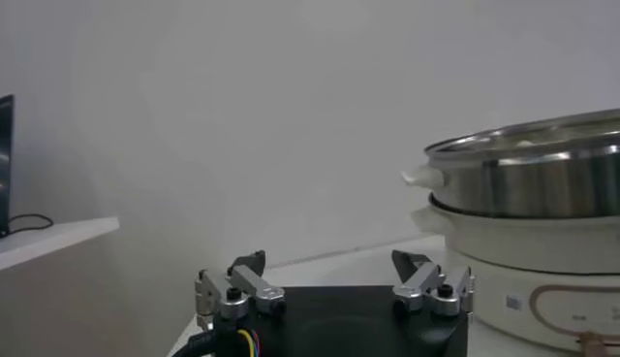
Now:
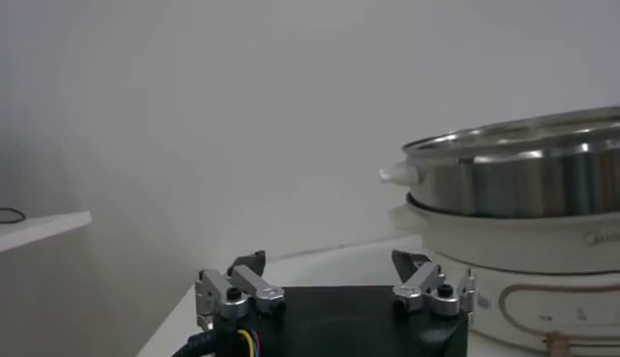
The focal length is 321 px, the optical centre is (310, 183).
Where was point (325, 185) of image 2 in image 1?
[342, 188]
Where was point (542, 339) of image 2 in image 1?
[575, 339]
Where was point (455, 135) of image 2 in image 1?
[476, 136]
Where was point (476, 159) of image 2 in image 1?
[501, 161]
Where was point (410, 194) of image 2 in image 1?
[433, 196]
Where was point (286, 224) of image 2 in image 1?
[304, 227]
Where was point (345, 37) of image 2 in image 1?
[360, 41]
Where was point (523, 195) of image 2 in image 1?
[552, 196]
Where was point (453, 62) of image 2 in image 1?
[469, 64]
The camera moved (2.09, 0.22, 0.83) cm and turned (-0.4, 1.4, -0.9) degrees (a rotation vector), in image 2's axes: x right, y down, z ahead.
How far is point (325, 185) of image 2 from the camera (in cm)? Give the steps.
Match in image 1: (342, 188)
Lens distortion: small
Corrected for the turn = (342, 188) rotated by (0.4, -1.4, 0.9) degrees = (334, 186)
Disparity in x = 334 − 325 = 9 px, too small to triangulate
Depth by eye ≈ 71.6 cm
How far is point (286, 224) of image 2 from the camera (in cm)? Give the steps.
Match in image 1: (304, 227)
Lens distortion: small
Corrected for the turn = (304, 227) rotated by (0.4, -1.4, 0.9) degrees = (295, 225)
Disparity in x = 295 − 286 = 9 px, too small to triangulate
Depth by eye ≈ 73.1 cm
